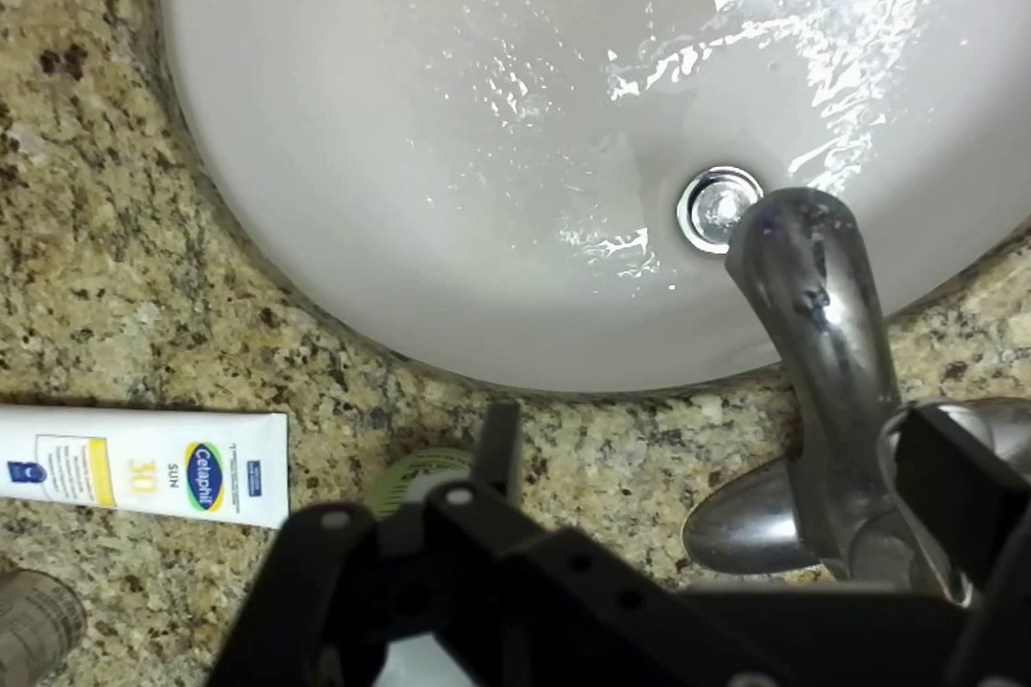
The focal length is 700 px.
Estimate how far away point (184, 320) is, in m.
0.303
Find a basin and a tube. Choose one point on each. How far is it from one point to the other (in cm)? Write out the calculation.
Basin: pixel (431, 230), depth ~ 29.6 cm
Tube: pixel (130, 466), depth ~ 30.7 cm
Gap across the image ~ 16.8 cm
Depth gap = 30.7 - 29.6 = 1.1 cm
Distance = sqrt(gap across the image**2 + depth gap**2) = sqrt(16.8**2 + 1.1**2) = 16.8 cm
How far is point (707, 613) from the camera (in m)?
0.090
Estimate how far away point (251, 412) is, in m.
0.312
